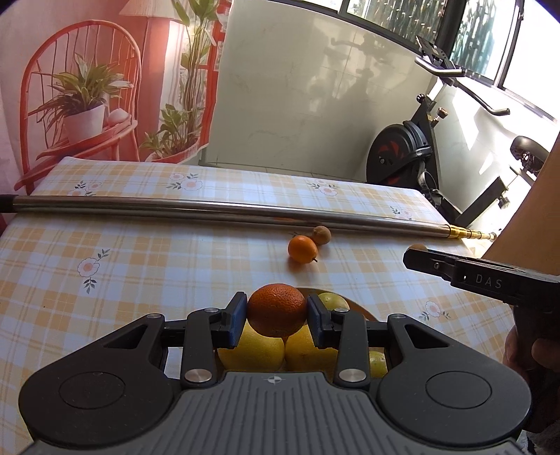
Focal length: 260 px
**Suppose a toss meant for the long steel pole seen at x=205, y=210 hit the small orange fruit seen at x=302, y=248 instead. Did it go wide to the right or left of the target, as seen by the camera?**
right

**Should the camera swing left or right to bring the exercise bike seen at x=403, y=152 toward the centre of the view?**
right

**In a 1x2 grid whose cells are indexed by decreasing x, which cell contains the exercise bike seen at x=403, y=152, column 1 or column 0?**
column 0

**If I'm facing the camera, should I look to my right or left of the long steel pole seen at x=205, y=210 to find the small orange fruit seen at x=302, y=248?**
left

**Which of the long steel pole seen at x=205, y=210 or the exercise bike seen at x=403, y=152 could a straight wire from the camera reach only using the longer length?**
the exercise bike

